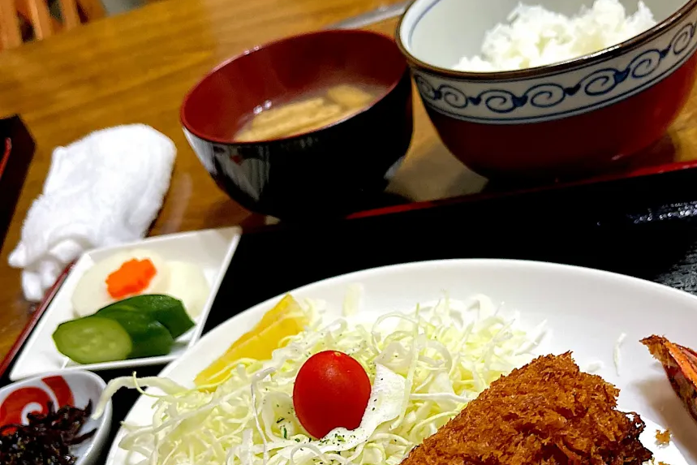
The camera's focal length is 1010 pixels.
depth reading for the white rectangular dish at x=169, y=249:
18.8 inches
the small black bowl at x=312, y=152 distance from viewpoint:
16.8 inches
depth gap the spot at x=319, y=0 vs the white napkin at x=92, y=200:
4.4 inches
farther one between the spot at x=681, y=452 and the spot at x=458, y=293:
The spot at x=458, y=293
